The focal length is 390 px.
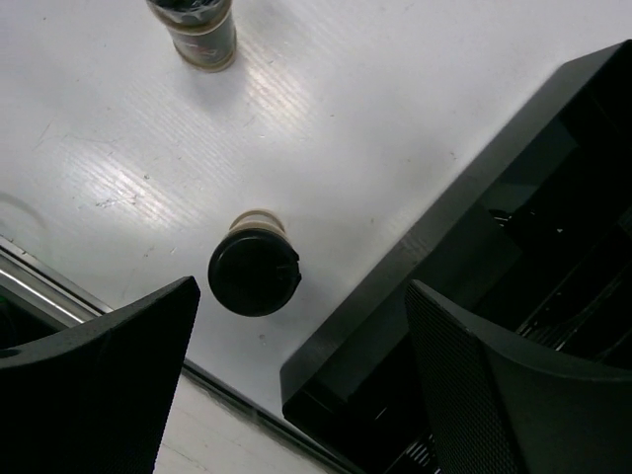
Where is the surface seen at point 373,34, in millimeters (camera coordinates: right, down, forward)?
(40, -139, 260)

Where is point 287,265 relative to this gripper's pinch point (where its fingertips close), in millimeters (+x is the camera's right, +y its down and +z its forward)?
(-6, -6, 20)

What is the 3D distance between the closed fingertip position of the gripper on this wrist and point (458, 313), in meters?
0.06

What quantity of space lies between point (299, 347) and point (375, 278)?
0.254ft

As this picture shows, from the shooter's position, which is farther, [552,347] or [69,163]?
[552,347]

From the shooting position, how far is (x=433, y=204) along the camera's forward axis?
11.04 inches

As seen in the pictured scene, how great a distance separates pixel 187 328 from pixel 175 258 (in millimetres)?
137

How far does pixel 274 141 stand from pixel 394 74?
0.10 meters

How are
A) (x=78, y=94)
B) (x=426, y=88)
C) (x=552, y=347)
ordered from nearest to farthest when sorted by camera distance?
(x=78, y=94) → (x=426, y=88) → (x=552, y=347)

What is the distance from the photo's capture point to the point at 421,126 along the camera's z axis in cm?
27.5

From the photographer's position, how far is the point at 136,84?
244 mm

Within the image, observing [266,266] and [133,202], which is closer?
[266,266]

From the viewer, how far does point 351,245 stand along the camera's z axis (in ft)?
0.92

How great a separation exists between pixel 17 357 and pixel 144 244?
0.651ft

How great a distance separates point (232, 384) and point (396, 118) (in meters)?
0.23

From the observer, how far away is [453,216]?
243 millimetres

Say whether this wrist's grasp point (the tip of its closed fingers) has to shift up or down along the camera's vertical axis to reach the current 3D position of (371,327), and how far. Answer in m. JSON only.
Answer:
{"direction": "down", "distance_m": 0.038}

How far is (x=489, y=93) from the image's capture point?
278mm

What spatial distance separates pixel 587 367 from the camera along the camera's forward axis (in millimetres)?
67

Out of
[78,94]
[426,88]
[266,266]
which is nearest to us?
[266,266]

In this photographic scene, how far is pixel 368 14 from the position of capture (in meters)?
0.26

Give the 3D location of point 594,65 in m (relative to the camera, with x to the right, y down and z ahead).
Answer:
(0.174, -0.108, 0.237)

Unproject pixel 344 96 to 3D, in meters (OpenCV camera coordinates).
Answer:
(0.020, -0.098, 0.264)

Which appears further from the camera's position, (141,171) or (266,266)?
(141,171)

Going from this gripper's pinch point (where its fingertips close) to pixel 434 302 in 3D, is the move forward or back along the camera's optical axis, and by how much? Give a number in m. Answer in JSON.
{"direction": "back", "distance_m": 0.034}

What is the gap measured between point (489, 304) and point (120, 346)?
276 mm

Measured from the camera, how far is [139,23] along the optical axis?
23.9cm
